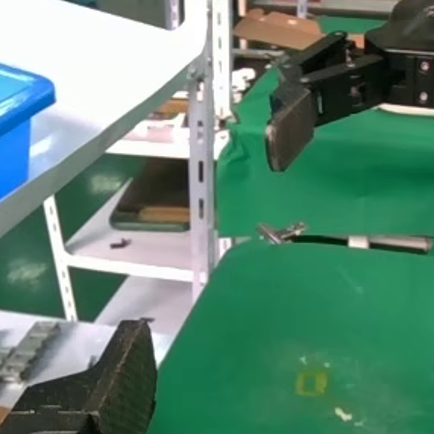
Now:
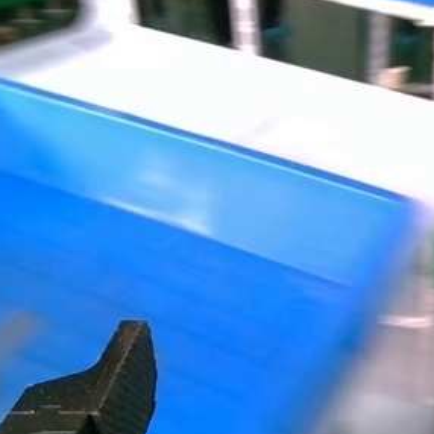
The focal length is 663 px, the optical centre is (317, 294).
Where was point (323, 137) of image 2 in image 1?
[23, 51]
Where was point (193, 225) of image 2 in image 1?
out of view
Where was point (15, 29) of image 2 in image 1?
out of view
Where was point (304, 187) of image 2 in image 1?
out of view
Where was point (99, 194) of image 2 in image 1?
out of view
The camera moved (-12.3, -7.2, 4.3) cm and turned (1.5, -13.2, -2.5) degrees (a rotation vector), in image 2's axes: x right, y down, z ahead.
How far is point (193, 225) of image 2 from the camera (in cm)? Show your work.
Same point in image 1: out of view, so can't triangulate
Depth ~ 46.4 cm
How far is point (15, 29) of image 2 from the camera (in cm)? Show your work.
Same point in image 1: out of view, so can't triangulate
Depth ~ 403.3 cm
